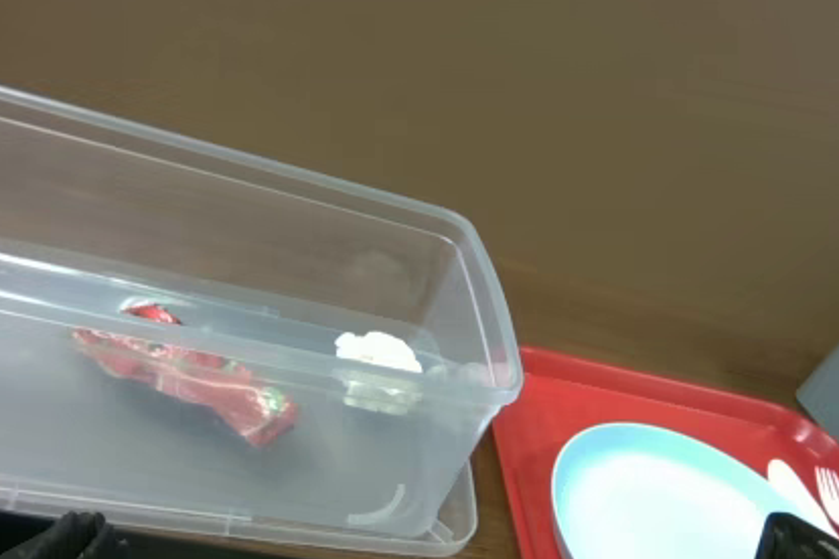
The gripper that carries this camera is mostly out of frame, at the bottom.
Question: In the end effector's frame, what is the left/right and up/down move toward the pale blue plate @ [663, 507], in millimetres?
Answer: Right: 132 millimetres, then down: 201 millimetres

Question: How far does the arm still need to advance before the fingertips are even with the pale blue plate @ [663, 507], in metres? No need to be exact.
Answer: 0.23 metres

